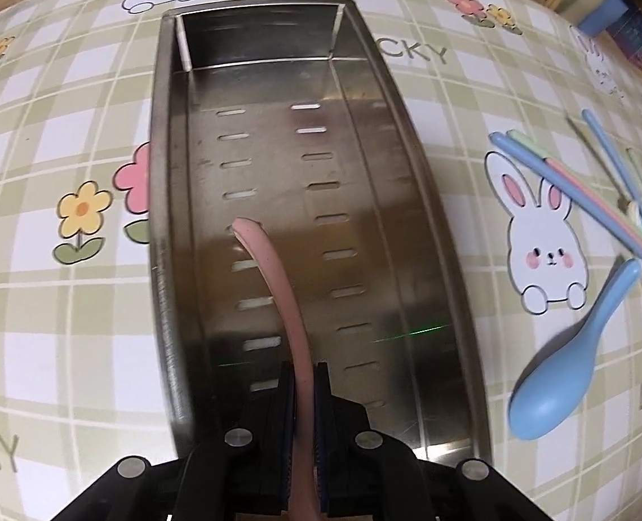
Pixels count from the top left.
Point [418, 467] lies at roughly 6 centimeters from the camera.
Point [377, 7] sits 21 centimeters from the camera.
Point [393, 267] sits 15 centimeters from the camera.
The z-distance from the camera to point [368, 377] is 13 centimeters.
